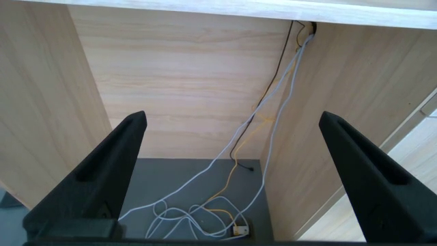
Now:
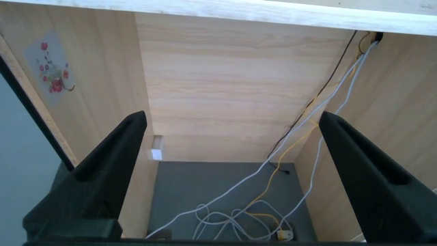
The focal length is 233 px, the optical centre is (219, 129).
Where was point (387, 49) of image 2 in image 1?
[320, 42]
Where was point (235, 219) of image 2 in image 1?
[191, 214]
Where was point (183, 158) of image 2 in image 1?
[147, 154]
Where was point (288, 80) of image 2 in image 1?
[235, 75]
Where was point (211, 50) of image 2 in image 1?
[151, 45]
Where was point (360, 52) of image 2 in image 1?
[298, 46]
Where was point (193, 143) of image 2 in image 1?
[154, 138]
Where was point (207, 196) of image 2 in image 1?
[167, 191]
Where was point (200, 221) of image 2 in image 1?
[156, 216]
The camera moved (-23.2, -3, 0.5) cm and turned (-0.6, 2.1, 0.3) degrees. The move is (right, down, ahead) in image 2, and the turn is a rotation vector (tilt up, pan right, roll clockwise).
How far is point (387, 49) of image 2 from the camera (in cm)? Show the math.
In image 1: (320, 42)
Lens distortion: small
Without the rotation = (320, 42) rotated by (0.6, -2.1, -0.3) degrees = (310, 40)
Parallax in x = 310 - 387 = -77 px
Pixels from centre = 310 - 219 = 91 px
Depth = (focal length * move right - pixels from centre * move ahead) / parallax = (233 * (-23.2) - 91 * 0.5) / (-77) = (-5405.6 - 45.5) / (-77) = -5451.1 / (-77) = 70.8 cm
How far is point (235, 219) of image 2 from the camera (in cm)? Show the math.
In image 1: (191, 214)
Lens distortion: small
Without the rotation = (191, 214) rotated by (0.6, -2.1, -0.3) degrees = (183, 212)
Parallax in x = 183 - 235 = -52 px
Pixels from centre = 183 - 219 = -36 px
Depth = (focal length * move right - pixels from centre * move ahead) / parallax = (233 * (-23.2) - (-36) * 0.5) / (-52) = (-5405.6 - (-18)) / (-52) = -5387.6 / (-52) = 103.6 cm
